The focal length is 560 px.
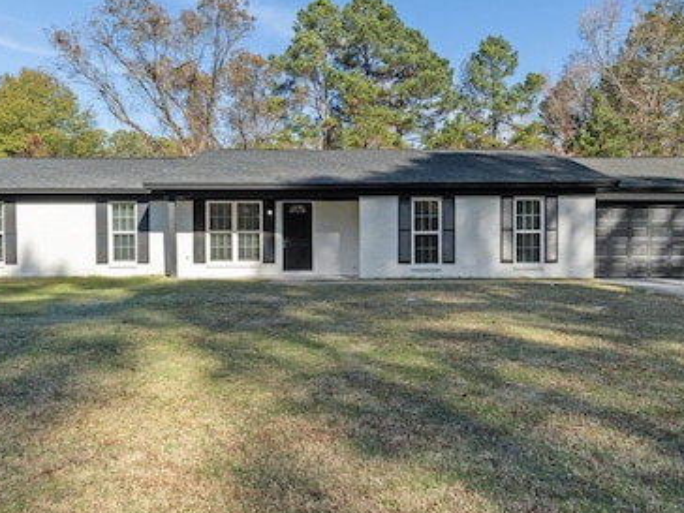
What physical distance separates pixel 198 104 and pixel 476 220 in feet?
66.2

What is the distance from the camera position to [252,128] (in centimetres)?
2980

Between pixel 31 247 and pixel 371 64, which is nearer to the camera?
pixel 31 247

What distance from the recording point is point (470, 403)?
395 cm

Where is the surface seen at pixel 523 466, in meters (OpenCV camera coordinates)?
(0.94, 1.09, 2.86)

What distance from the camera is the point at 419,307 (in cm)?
858

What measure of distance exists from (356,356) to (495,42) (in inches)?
1104

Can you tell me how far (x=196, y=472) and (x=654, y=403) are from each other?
3.12 meters

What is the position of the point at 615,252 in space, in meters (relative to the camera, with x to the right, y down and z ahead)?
(6.78, -0.09, 13.64)

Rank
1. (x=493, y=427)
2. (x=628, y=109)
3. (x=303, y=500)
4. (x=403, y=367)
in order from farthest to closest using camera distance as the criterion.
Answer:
(x=628, y=109) > (x=403, y=367) > (x=493, y=427) > (x=303, y=500)

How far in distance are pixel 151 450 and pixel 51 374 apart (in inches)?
82.6

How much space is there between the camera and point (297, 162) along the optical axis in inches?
611

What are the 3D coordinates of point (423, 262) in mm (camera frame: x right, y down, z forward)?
(1973, 136, 13381)

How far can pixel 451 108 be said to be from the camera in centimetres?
2863

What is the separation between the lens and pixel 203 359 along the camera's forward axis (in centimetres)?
536

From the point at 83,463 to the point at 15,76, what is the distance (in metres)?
42.5

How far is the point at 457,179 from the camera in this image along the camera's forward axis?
13090 mm

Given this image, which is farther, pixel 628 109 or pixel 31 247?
pixel 628 109

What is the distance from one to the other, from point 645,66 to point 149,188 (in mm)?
23829

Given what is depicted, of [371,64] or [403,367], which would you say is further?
[371,64]

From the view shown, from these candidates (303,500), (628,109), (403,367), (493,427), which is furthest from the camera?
(628,109)

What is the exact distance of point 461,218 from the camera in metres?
13.3

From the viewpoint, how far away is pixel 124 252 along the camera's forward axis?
1468 centimetres
